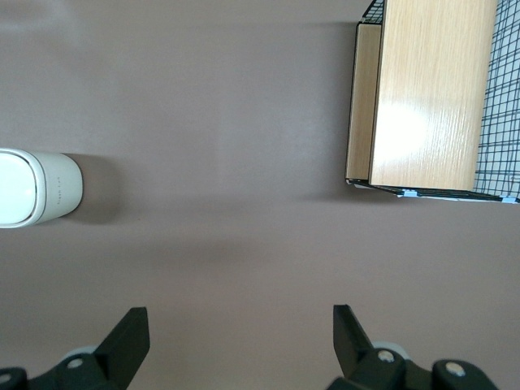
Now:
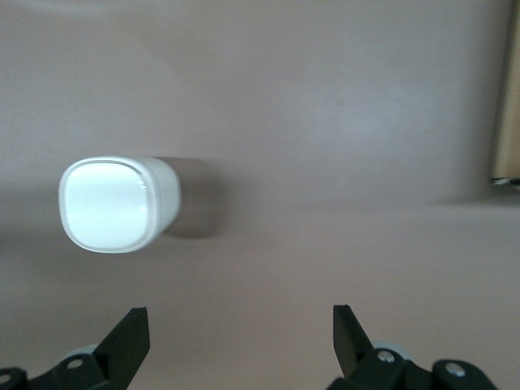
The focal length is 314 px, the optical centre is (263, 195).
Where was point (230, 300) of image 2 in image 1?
[126, 280]
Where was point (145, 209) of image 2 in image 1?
[31, 193]
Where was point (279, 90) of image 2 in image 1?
[166, 100]
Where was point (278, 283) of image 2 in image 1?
[168, 266]
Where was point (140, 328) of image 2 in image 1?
on the gripper
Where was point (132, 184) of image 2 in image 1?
[20, 172]
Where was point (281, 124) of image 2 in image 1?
[168, 129]
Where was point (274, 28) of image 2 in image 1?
[161, 50]
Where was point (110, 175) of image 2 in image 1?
[2, 163]
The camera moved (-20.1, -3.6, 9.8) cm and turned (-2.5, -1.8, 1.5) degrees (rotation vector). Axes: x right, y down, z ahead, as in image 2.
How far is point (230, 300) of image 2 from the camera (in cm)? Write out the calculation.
Same point in image 1: (126, 280)
Lens distortion: small
Without the rotation = (126, 280) rotated by (2.5, 1.8, -1.5) degrees = (141, 268)
Disparity in x = 141 - 230 = -89 px
Pixels from centre = 141 - 263 = -122 px
Depth = (focal length · move right - pixels from centre · move ahead) / disparity = (314 · (-20.1) - (-122) · 9.8) / (-89) = (-6311.4 - (-1195.6)) / (-89) = -5115.8 / (-89) = 57.5 cm
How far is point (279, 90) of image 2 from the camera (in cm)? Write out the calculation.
Same point in image 1: (166, 100)
Lens distortion: small
Without the rotation = (166, 100) rotated by (2.5, 1.8, -1.5) degrees = (173, 88)
Disparity in x = 173 - 279 = -106 px
Pixels from centre = 173 - 263 = -90 px
Depth = (focal length · move right - pixels from centre · move ahead) / disparity = (314 · (-20.1) - (-90) · 9.8) / (-106) = (-6311.4 - (-882)) / (-106) = -5429.4 / (-106) = 51.2 cm
